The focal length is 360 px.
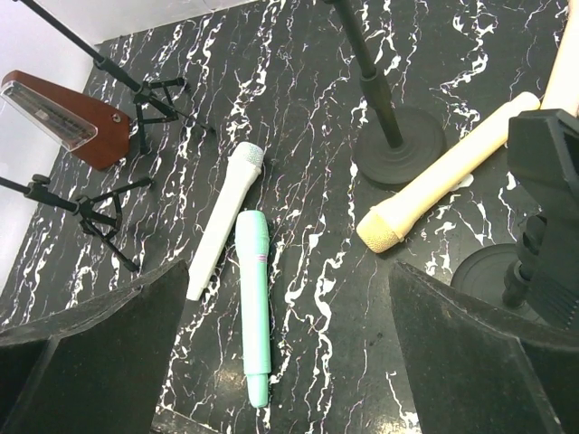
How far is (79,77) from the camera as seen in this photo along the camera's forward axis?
0.884 meters

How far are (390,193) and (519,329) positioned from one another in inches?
14.46

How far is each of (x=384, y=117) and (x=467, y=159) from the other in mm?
99

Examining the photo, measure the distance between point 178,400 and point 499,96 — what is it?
55.5 cm

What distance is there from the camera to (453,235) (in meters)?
0.384

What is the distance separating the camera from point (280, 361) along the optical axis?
42.6 cm

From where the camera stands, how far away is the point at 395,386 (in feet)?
1.194

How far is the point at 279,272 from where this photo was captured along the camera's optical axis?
46.4 centimetres

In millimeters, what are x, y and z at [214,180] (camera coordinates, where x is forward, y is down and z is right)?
(566, -64, -120)

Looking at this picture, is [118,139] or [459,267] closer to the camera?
[459,267]

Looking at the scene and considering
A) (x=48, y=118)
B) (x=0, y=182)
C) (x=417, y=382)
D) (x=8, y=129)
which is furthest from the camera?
(x=8, y=129)

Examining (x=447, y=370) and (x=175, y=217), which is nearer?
(x=447, y=370)

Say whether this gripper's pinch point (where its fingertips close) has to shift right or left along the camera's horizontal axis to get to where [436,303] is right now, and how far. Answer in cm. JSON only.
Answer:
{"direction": "right", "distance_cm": 4.3}

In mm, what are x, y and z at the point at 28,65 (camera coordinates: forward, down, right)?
(789, -349, -588)

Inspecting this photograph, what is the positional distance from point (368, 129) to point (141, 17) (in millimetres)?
636

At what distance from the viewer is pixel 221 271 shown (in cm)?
50.5

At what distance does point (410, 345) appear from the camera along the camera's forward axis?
12.2cm

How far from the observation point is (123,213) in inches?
25.21

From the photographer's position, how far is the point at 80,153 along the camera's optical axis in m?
0.669

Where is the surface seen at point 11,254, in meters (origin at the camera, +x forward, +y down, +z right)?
(0.764, 0.074, -0.608)

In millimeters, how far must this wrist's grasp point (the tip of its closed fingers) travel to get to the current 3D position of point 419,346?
60

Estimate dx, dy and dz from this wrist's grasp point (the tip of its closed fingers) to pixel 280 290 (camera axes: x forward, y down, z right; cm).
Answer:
(30.7, 7.0, -1.1)

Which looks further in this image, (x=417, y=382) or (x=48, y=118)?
(x=48, y=118)

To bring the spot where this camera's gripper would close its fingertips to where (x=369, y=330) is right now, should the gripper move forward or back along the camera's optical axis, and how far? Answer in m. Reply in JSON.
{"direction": "forward", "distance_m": 0.243}

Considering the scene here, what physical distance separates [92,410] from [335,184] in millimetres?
413

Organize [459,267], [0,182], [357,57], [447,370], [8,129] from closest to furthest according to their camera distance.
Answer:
1. [447,370]
2. [357,57]
3. [459,267]
4. [0,182]
5. [8,129]

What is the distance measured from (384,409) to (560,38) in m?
0.454
